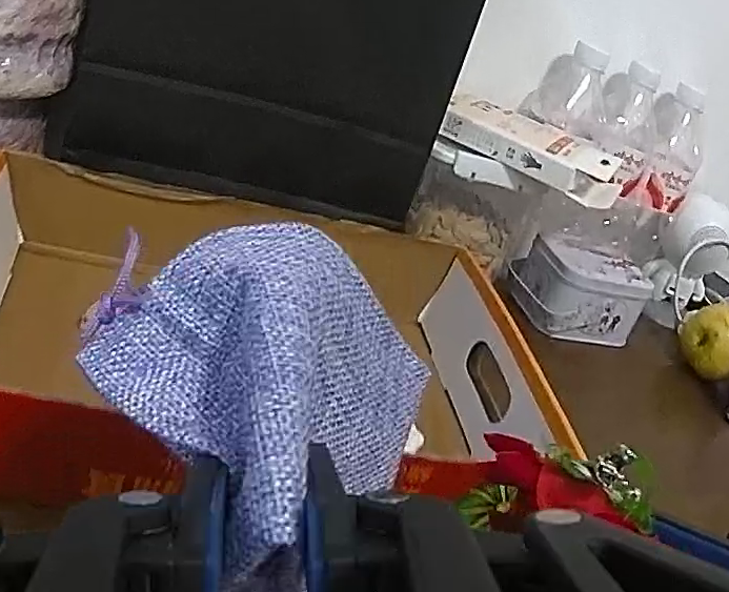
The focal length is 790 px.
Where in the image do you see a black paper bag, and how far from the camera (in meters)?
[280, 9], 0.491 meters

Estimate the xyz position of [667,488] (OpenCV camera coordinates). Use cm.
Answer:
(21.8, 13.6, 51.9)

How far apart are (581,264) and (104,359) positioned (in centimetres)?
54.6

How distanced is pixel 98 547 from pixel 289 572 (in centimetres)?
5.7

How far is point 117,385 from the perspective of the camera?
155mm

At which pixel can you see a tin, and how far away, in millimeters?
(580, 293), 639 millimeters

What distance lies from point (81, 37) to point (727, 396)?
0.617 metres

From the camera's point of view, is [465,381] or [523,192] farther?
[523,192]

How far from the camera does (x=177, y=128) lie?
1.709ft

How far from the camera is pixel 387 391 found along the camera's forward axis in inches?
7.50

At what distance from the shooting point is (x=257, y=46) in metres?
0.501

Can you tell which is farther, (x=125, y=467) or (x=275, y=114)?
(x=275, y=114)

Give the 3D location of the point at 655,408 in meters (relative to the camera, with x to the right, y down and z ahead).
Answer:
(0.240, 0.092, 0.610)

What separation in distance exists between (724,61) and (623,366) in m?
0.325

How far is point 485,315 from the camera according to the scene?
0.513m

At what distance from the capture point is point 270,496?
0.130 m

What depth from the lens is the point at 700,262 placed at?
29.26 inches

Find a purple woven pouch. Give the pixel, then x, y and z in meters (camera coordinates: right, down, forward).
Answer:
[269,367], at (-0.018, 0.014, 0.149)

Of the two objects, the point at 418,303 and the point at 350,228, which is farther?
the point at 418,303

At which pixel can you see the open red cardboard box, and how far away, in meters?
[17, 430], 0.298 meters

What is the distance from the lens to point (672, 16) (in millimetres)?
666

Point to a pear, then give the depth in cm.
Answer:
[716, 335], 66.2 cm
